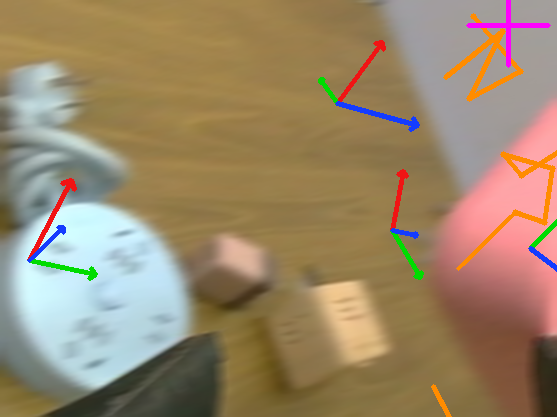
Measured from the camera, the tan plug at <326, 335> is 47 centimeters away.
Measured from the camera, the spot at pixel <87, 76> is 50 centimeters away.
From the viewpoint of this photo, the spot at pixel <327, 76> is 76 centimeters away.
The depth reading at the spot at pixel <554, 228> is 14 centimeters.
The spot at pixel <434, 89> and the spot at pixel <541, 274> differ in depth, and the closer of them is the spot at pixel <541, 274>.
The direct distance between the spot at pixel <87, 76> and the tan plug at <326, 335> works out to 23 centimeters.
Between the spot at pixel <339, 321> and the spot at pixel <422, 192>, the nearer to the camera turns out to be the spot at pixel <339, 321>.
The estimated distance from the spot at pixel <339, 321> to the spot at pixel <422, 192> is 37 centimeters.
